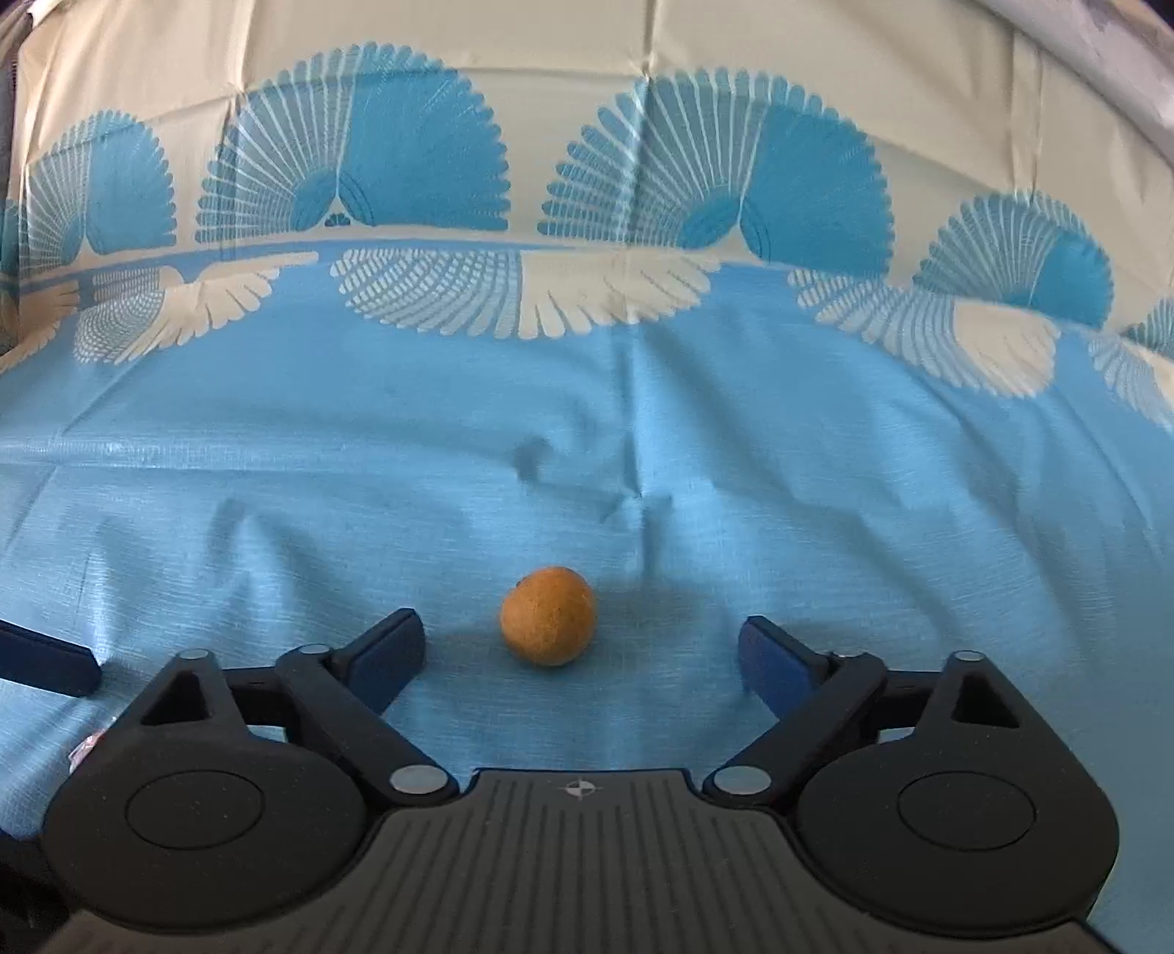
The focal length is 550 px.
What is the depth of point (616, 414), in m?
0.219
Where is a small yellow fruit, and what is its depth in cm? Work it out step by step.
Position in the image: (548, 614)
Edges: (515, 652), (585, 582)
Apparent span = √((585 − 515)² + (652 − 582)²) = 99 px
True span ≈ 2.6 cm
Depth = focal length × true span ÷ apparent span = 550 × 2.6 ÷ 99 = 14.4 cm
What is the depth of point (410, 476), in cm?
18.9
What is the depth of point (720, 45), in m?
0.272
